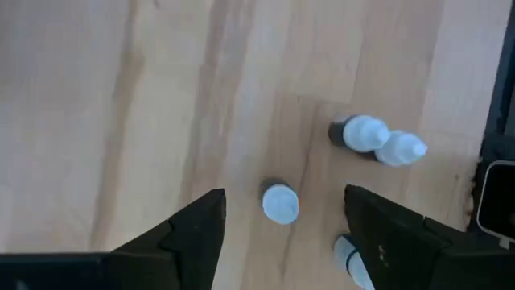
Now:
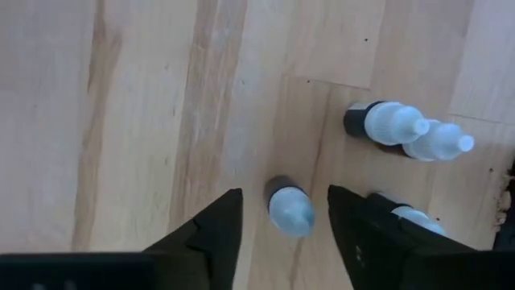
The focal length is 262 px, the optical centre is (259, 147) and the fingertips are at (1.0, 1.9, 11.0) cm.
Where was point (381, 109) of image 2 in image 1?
[355, 121]
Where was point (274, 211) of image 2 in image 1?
[267, 205]
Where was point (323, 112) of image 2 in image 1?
[311, 123]
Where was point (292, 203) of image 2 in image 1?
[283, 199]
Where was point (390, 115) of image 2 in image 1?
[361, 126]
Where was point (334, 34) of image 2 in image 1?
[320, 60]
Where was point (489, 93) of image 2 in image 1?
[452, 111]
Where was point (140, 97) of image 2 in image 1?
[157, 108]
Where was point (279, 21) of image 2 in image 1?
[275, 48]
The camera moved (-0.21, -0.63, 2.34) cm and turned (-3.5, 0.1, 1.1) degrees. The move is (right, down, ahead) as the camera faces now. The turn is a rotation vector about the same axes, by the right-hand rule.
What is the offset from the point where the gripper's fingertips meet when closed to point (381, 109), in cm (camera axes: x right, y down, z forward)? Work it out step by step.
Match in image 1: (355, 121)
Lens distortion: small
Without the rotation = (355, 121) rotated by (3.5, -0.1, -1.1) degrees = (355, 103)
Shift in x = 355 − 381 = -26 px
Pixels from centre = 355 − 259 = 96 px
Depth = (focal length × move right − pixels from centre × move ahead) / shift = (262 × (-0.21) − 96 × 2.34) / (-26) = (-55.02 − 224.64) / (-26) = -279.66 / (-26) = 10.8 cm
Right of the camera = (x − centre x) × depth / focal length = (381 − 259) × 10.8 / 262 = 5.0 cm
Down from the camera = (y − centre y) × depth / focal length = (109 − 147) × 10.8 / 262 = -1.6 cm
Offset = (right, down, depth) − fingertips = (5.0, -1.6, 10.8) − (1.0, 1.9, 11.0) = (4.0, -3.5, -0.2) cm
Would closing now pinch that exact spot? no
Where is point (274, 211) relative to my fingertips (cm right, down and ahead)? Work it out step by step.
Match in image 1: (267, 205)
Lens distortion: small
Without the rotation = (267, 205) rotated by (3.5, -0.1, -1.1) degrees = (267, 188)
Shift in y = 188 − 211 = -23 px
Pixels from centre = 188 − 147 = 41 px
Depth = (focal length × move down − pixels from centre × move ahead) / shift = (262 × (-0.63) − 41 × 2.34) / (-23) = (-165.06 − 95.94) / (-23) = -261 / (-23) = 11.3 cm
Right of the camera = (x − centre x) × depth / focal length = (274 − 259) × 11.3 / 262 = 0.6 cm
Down from the camera = (y − centre y) × depth / focal length = (211 − 147) × 11.3 / 262 = 2.8 cm
Offset = (right, down, depth) − fingertips = (0.6, 2.8, 11.3) − (1.0, 1.9, 11.0) = (-0.4, 0.9, 0.3) cm
Would closing now pinch that exact spot? yes
